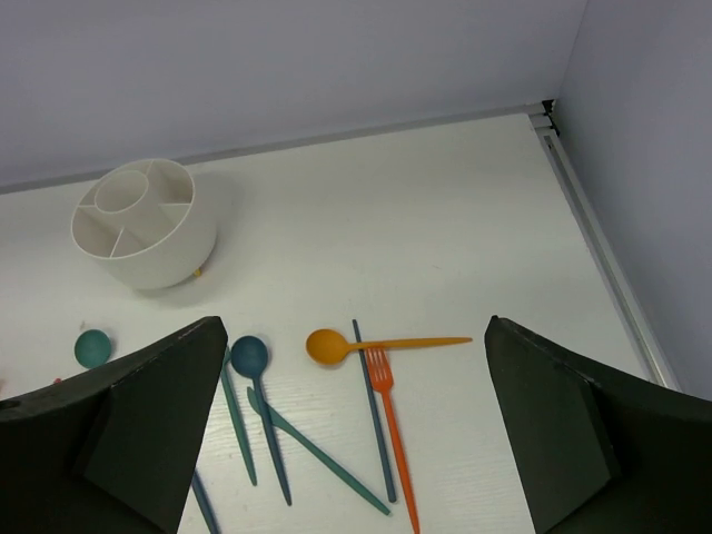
What's the distance from my viewpoint to the point at (661, 85) in cm?
Answer:
About 42.7 cm.
I'd like the distance from the camera to the point at (193, 89). Measure in cm.
Answer:
Estimated at 60.4 cm.
What is the distance between the camera and the point at (356, 95) in cm?
Answer:
About 63.2 cm.
Is the point at (318, 220) less than 100 cm out from the lens? Return a boolean.
Answer:
True
Range to the point at (275, 255) in cm?
Answer:
55.6 cm from the camera.
